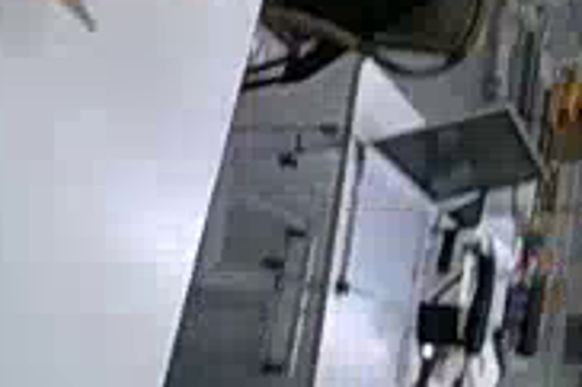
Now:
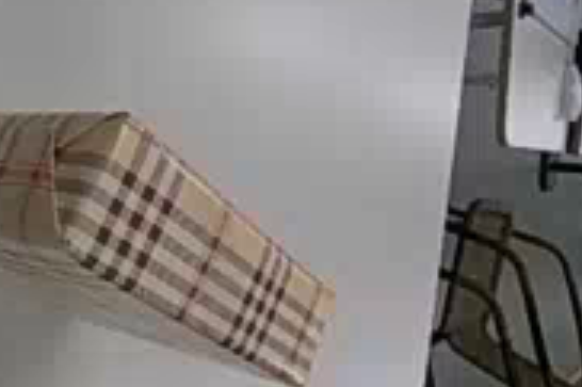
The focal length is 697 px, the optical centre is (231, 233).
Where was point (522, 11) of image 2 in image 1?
[339, 289]
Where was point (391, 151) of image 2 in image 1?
out of view
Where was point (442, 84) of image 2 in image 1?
out of view
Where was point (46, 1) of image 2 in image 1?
out of view
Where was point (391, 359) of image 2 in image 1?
out of view
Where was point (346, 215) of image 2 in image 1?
out of view
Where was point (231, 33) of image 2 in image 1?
out of view
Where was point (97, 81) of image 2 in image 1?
out of view
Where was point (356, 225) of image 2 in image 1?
out of view
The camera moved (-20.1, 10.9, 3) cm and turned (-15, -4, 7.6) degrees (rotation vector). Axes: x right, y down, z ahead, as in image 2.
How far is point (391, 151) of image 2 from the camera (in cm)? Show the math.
Same point in image 1: out of view, so can't triangulate
Depth ≈ 48.1 cm
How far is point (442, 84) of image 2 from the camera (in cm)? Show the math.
Same point in image 1: out of view, so can't triangulate
Depth ≈ 54.3 cm
